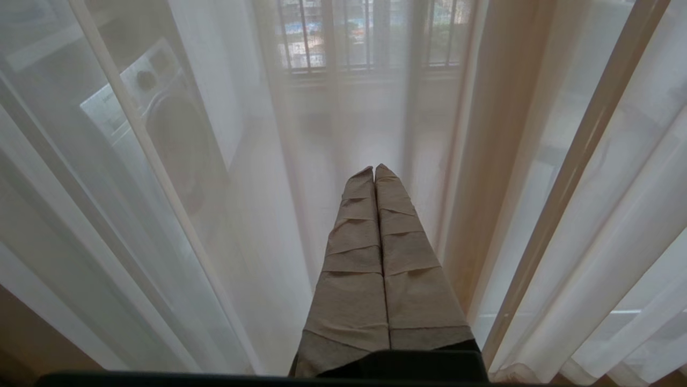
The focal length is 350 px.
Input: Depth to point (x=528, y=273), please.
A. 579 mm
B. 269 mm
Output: A
